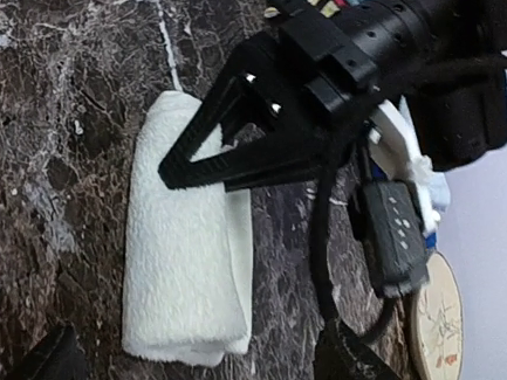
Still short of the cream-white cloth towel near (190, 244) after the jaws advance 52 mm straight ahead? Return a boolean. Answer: true
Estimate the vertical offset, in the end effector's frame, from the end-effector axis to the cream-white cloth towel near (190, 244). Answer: 32 mm down
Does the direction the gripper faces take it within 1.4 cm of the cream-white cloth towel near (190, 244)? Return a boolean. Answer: false
